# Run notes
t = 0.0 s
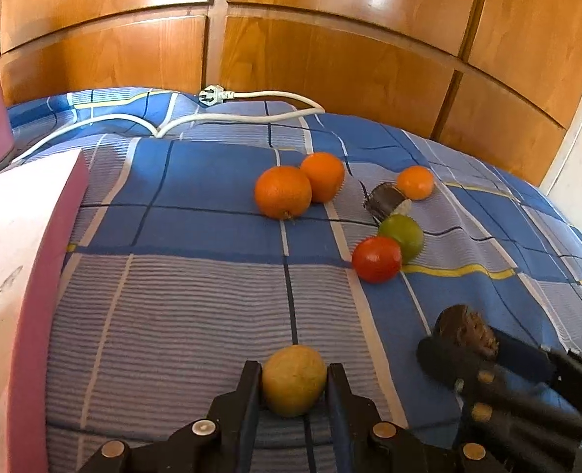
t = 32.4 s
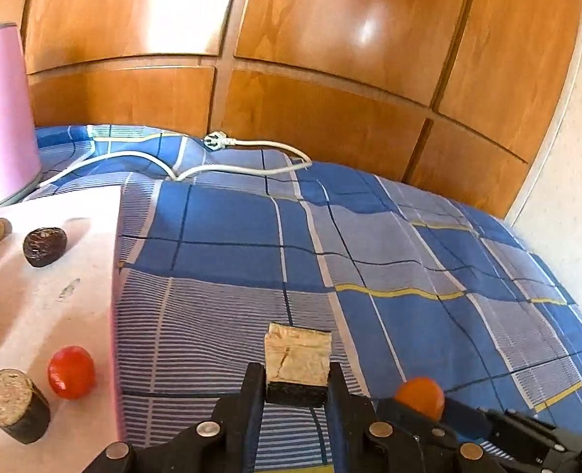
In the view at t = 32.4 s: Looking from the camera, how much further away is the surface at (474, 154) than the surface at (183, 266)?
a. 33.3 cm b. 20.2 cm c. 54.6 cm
a. 33.3 cm
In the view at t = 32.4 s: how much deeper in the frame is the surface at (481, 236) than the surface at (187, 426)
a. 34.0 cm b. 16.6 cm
a. 34.0 cm
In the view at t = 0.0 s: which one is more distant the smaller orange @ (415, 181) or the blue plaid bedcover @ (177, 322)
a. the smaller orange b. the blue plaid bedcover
a. the smaller orange
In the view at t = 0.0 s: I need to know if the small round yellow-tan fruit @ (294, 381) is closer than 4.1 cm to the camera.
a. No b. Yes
a. No
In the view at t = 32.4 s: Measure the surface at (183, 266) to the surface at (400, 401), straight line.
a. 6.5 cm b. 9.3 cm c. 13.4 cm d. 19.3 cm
d. 19.3 cm
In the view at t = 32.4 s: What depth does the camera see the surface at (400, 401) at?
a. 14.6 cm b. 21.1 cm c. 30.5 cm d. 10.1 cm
a. 14.6 cm
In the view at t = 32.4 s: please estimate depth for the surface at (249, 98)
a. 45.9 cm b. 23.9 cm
a. 45.9 cm
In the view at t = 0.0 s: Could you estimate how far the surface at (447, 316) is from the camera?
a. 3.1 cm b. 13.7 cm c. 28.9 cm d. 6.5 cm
b. 13.7 cm
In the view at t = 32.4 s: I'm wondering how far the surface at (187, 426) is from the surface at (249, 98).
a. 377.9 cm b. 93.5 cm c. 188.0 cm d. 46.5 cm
d. 46.5 cm
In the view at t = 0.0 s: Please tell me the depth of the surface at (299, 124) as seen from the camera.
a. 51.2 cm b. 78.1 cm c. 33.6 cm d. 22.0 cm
c. 33.6 cm
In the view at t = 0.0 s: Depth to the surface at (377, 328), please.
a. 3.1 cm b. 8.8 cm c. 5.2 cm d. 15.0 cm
d. 15.0 cm
